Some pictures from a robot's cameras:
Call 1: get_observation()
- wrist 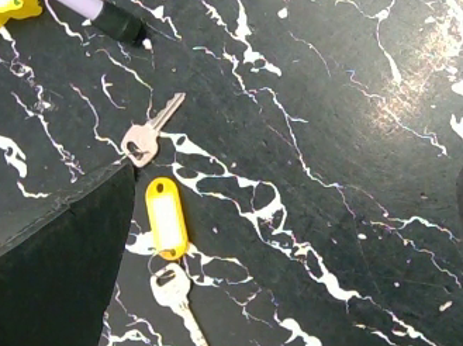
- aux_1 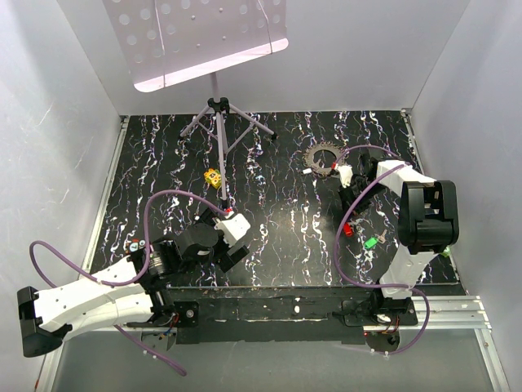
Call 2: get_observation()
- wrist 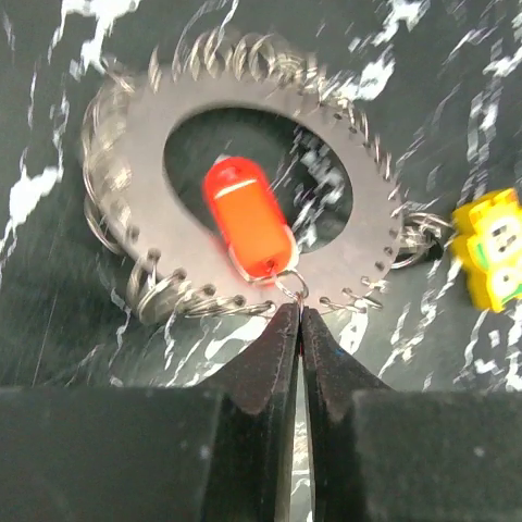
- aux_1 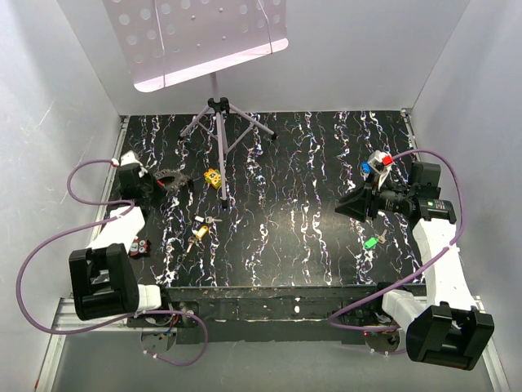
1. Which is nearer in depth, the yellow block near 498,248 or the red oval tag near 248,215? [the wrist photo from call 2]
red oval tag
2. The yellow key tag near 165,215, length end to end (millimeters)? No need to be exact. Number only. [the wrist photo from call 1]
50
